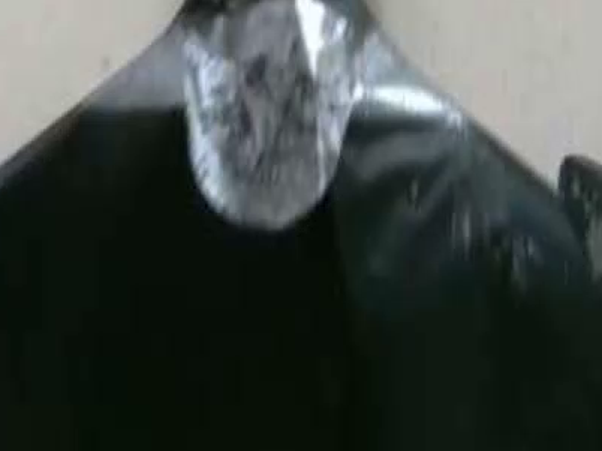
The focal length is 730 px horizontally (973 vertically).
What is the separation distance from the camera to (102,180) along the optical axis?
260 mm

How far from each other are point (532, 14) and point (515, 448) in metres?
0.104

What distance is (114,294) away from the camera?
0.852ft

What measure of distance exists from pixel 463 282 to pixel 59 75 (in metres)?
0.170

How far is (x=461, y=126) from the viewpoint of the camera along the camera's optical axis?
0.816ft

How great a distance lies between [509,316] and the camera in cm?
23.6

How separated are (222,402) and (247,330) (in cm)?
2.1

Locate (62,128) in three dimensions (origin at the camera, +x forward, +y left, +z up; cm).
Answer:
(27.4, 9.3, 2.8)

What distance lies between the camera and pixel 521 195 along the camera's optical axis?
242 millimetres

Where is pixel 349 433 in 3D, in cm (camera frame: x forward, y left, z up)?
(25.2, -1.6, -5.1)

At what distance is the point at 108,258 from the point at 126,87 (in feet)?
0.161

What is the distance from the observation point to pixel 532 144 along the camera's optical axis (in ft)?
0.811

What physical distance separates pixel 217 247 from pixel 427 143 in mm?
76

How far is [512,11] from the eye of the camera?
9.59 inches

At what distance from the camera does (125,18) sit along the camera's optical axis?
0.921ft

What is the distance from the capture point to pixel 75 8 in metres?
0.286

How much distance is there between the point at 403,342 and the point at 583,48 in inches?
3.59

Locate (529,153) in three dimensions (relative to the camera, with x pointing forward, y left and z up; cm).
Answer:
(24.7, -7.5, 1.8)
